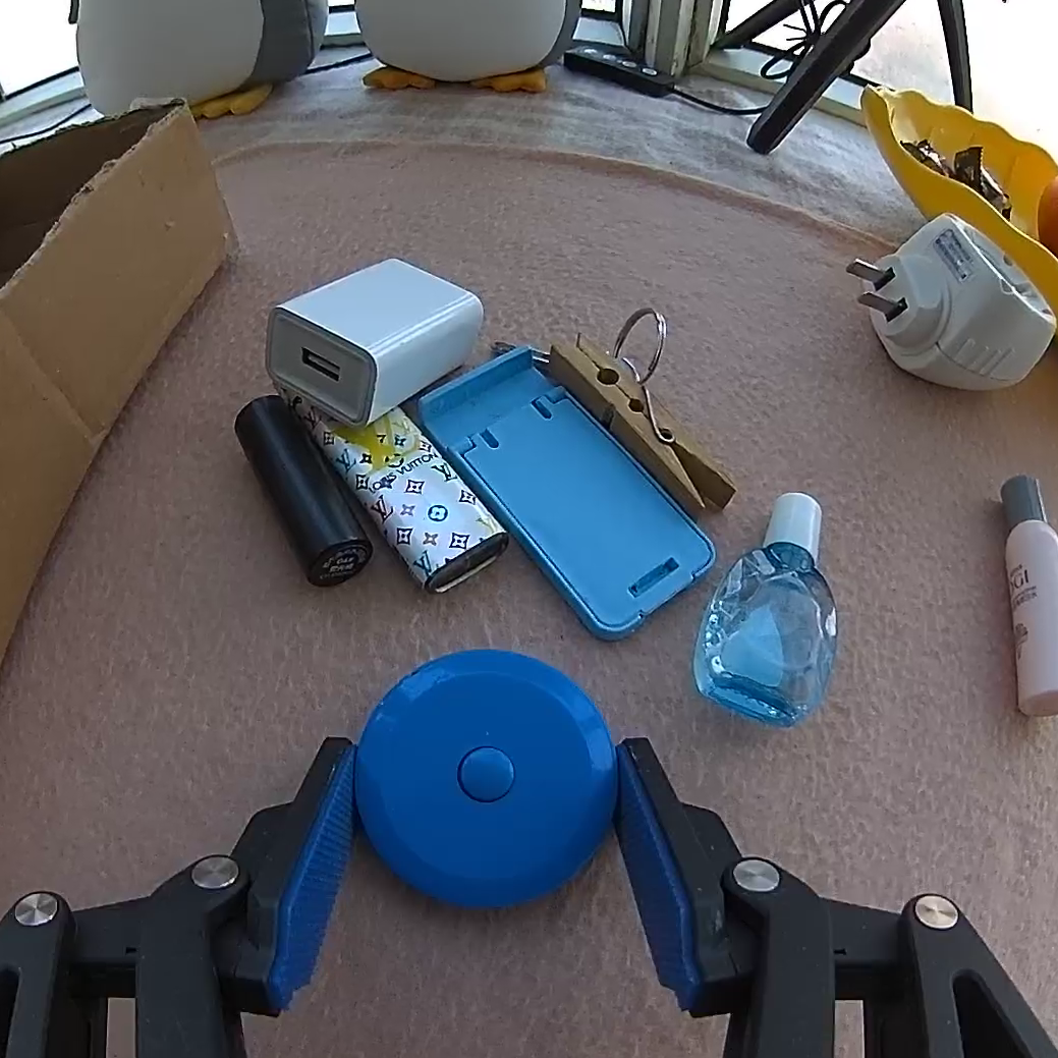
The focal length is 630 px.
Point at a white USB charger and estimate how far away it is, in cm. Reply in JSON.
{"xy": [373, 337], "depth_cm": 12.9}
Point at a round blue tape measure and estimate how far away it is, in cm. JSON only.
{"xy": [481, 831], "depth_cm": 10.5}
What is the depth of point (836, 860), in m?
0.112
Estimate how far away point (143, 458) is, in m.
0.159
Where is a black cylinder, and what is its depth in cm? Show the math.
Pixel: (303, 489)
Opposite edges: (271, 504), (334, 473)
Apparent size = √((334 - 271)² + (504 - 473)²) = 70 px
Physical size ≈ 1.6 cm
Depth = focal length × physical size / apparent size = 630 × 1.6 / 70 = 14.4 cm
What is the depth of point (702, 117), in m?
0.252
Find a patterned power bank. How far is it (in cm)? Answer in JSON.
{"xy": [414, 505], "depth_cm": 13.7}
